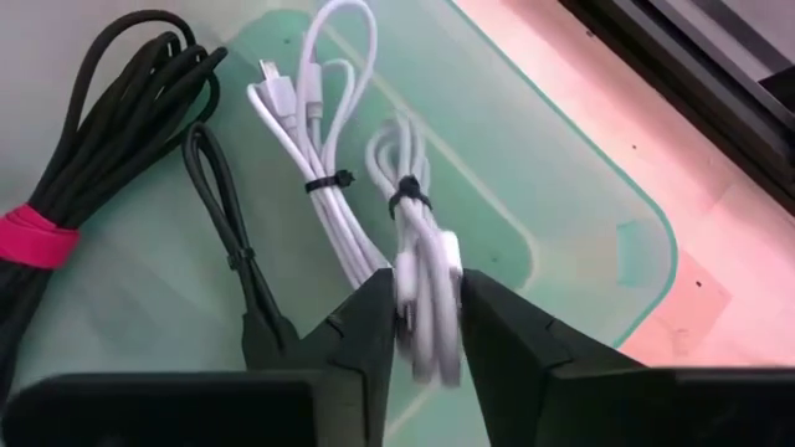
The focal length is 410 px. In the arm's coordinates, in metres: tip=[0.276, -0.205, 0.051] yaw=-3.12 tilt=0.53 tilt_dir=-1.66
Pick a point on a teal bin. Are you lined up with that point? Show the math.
Teal bin: pixel (564, 231)
Where the gripper would land: (434, 290)
Gap right in the picture ≈ 0.071 m
Gap up in the picture ≈ 0.026 m
Picture right, in the arm's axes = (cos(yaw), sin(yaw)) = (cos(-3.12), sin(-3.12)) = (-1.000, -0.022)
Picture up, in the arm's axes = (-sin(yaw), cos(yaw)) = (0.022, -1.000)
Move = gap right * picture right + gap up * picture up = 0.071 * (-1.000, -0.022) + 0.026 * (0.022, -1.000) = (-0.070, -0.028) m
Target = tip + move = (0.276, -0.205) + (-0.070, -0.028) = (0.206, -0.233) m
Length of the move = sqrt((-0.070)^2 + (-0.028)^2) = 0.075 m
Lined up (within 0.02 m)? 0.075 >= 0.02, so no
